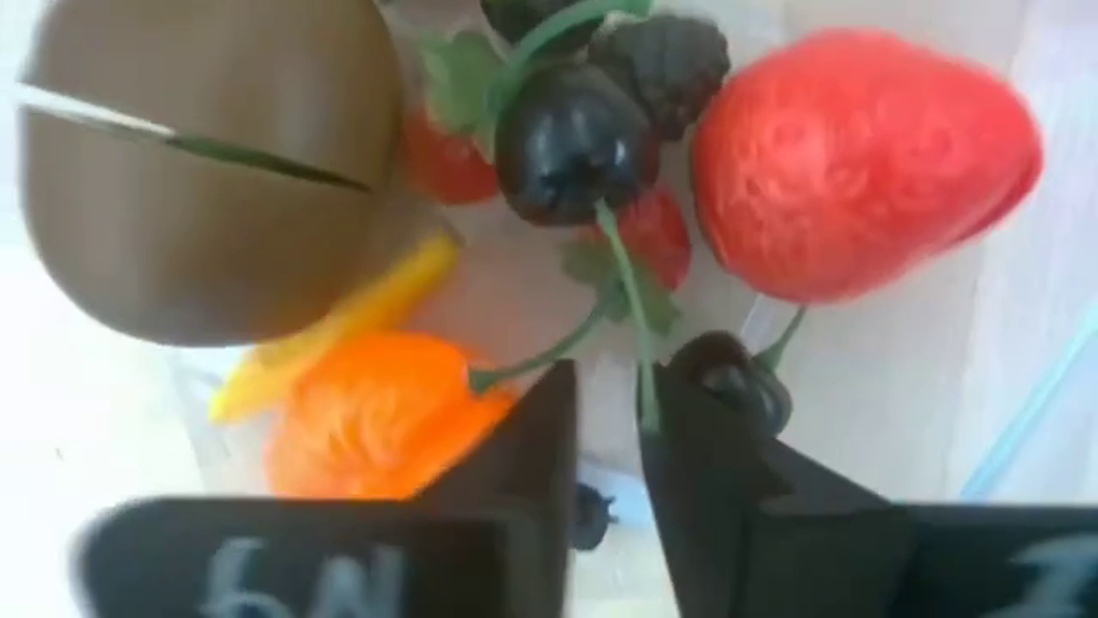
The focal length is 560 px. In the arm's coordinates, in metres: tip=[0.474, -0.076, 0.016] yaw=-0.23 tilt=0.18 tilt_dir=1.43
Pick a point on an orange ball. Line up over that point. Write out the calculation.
Orange ball: pixel (386, 421)
Spot straight below the gripper: (592, 358)
Error right in the picture ≈ -0.040 m
Error up in the picture ≈ -0.001 m
Picture right, in the arm's axes = (cos(yaw), sin(yaw)) = (cos(-0.23), sin(-0.23)) = (0.974, -0.228)
Picture up, in the arm's axes = (-sin(yaw), cos(yaw)) = (0.228, 0.974)
Move = error right · picture right + error up · picture up = -0.040 · (0.974, -0.228) + (-0.001) · (0.228, 0.974) = (-0.039, 0.008) m
New position = tip + move = (0.474, -0.076) + (-0.039, 0.008) = (0.435, -0.068) m
Length of the move = √((-0.039)² + 0.008²) = 0.040 m
Lined up already (within 0.02 m)? 0.040 ≥ 0.02, so no
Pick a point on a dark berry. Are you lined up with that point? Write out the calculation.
Dark berry: pixel (661, 54)
Spot straight below the gripper: (592, 358)
Error right in the picture ≈ 0.010 m
Error up in the picture ≈ 0.065 m
Picture right, in the arm's axes = (cos(yaw), sin(yaw)) = (cos(-0.23), sin(-0.23)) = (0.974, -0.228)
Picture up, in the arm's axes = (-sin(yaw), cos(yaw)) = (0.228, 0.974)
Move = error right · picture right + error up · picture up = 0.010 · (0.974, -0.228) + 0.065 · (0.228, 0.974) = (0.025, 0.061) m
New position = tip + move = (0.474, -0.076) + (0.025, 0.061) = (0.499, -0.015) m
Length of the move = √(0.025² + 0.061²) = 0.066 m
Lined up (within 0.02 m)? 0.066 ≥ 0.02, so no
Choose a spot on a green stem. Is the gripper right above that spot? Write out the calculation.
Green stem: pixel (654, 412)
Spot straight below the gripper: (592, 358)
Error right in the picture ≈ 0.007 m
Error up in the picture ≈ 0.005 m (measured in the arm's xy plane; from this camera angle, the point appears below the landing spot)
Picture right, in the arm's axes = (cos(yaw), sin(yaw)) = (cos(-0.23), sin(-0.23)) = (0.974, -0.228)
Picture up, in the arm's axes = (-sin(yaw), cos(yaw)) = (0.228, 0.974)
Move = error right · picture right + error up · picture up = 0.007 · (0.974, -0.228) + 0.005 · (0.228, 0.974) = (0.008, 0.003) m
New position = tip + move = (0.474, -0.076) + (0.008, 0.003) = (0.482, -0.073) m
Length of the move = √(0.008² + 0.003²) = 0.009 m
Lined up (within 0.02 m)? 0.009 < 0.02, so yes
